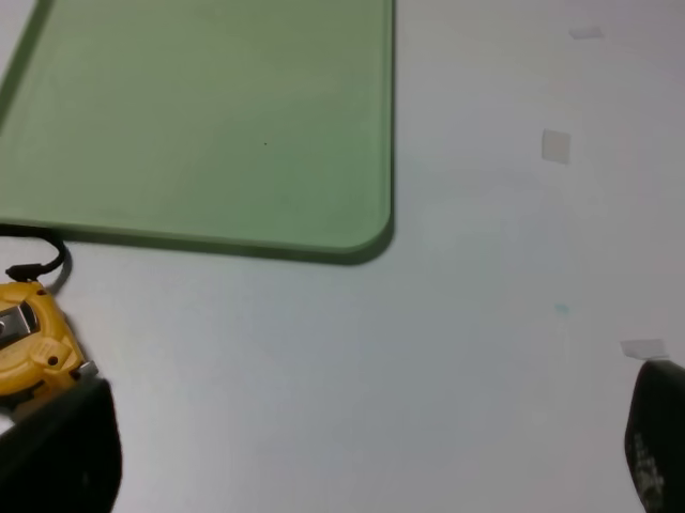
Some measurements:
How much more must the gripper move forward for its fingers to be level with the yellow tape measure seen at (32, 342)? Answer: 0.19 meters
Gripper needs to go left or right to reach the yellow tape measure seen at (32, 342)? Answer: Left
